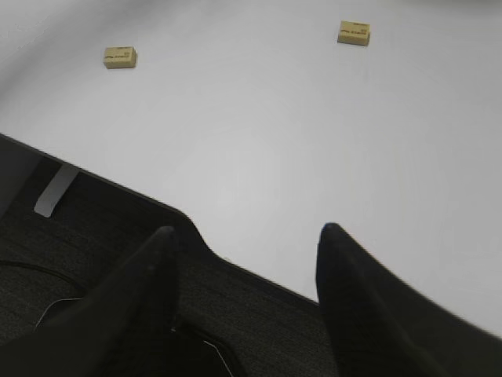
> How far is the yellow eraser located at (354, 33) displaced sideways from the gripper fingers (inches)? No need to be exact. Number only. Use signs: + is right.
5
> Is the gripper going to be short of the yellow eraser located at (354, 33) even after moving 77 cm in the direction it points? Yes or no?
no
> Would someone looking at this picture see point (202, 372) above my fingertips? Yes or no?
no
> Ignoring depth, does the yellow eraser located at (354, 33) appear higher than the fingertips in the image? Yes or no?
yes
